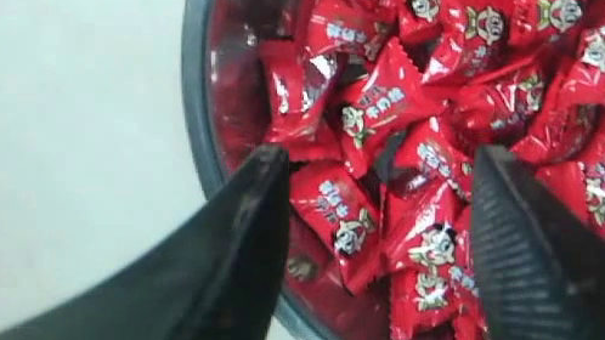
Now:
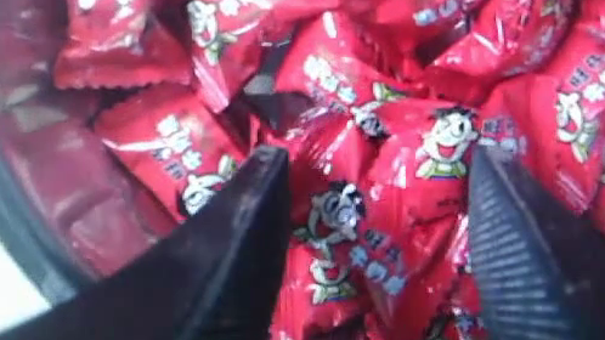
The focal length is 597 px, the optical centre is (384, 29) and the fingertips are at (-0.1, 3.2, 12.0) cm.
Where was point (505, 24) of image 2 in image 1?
[551, 130]
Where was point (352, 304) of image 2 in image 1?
[444, 312]
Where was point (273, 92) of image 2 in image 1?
[395, 167]
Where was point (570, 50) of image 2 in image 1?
[594, 150]
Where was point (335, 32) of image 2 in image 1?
[438, 128]
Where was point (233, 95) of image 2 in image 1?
[369, 167]
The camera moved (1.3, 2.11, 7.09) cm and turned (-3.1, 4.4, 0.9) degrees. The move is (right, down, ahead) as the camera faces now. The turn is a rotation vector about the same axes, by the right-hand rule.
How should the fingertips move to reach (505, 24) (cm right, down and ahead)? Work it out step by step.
Match in image 1: (551, 130)
Lens distortion: small
Without the rotation = (551, 130) rotated by (3.1, -4.4, -0.9) degrees = (503, 93)
Disparity in y = 93 - 24 = 69 px
Pixels from centre = 93 - 29 = 64 px
Depth = (focal length * move down - pixels from centre * move ahead) / disparity = (597 * 2.11 - 64 * 7.09) / 69 = (1259.67 - 453.76) / 69 = 805.91 / 69 = 11.7 cm
Right of the camera = (x - centre x) * depth / focal length = (505 - 384) * 11.7 / 597 = 2.4 cm
Down from the camera = (y - centre y) * depth / focal length = (24 - 29) * 11.7 / 597 = -0.1 cm
Offset = (right, down, depth) - fingertips = (2.4, -0.1, 11.7) - (-0.1, 3.2, 12.0) = (2.5, -3.3, -0.3) cm
If I closed now, would that point be between the fingertips? no
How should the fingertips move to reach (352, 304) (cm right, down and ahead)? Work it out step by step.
Match in image 1: (444, 312)
Lens distortion: small
Without the rotation = (444, 312) rotated by (3.1, -4.4, -0.9) degrees = (401, 272)
Disparity in x = 401 - 352 = 49 px
Pixels from centre = 401 - 384 = 17 px
Depth = (focal length * move right - pixels from centre * move ahead) / disparity = (597 * 1.3 - 17 * 7.09) / 49 = (776.1 - 120.53) / 49 = 655.57 / 49 = 13.4 cm
Right of the camera = (x - centre x) * depth / focal length = (352 - 384) * 13.4 / 597 = -0.7 cm
Down from the camera = (y - centre y) * depth / focal length = (304 - 29) * 13.4 / 597 = 6.2 cm
Offset = (right, down, depth) - fingertips = (-0.7, 6.2, 13.4) - (-0.1, 3.2, 12.0) = (-0.6, 3.0, 1.4) cm
If I closed now, would that point be between the fingertips? no
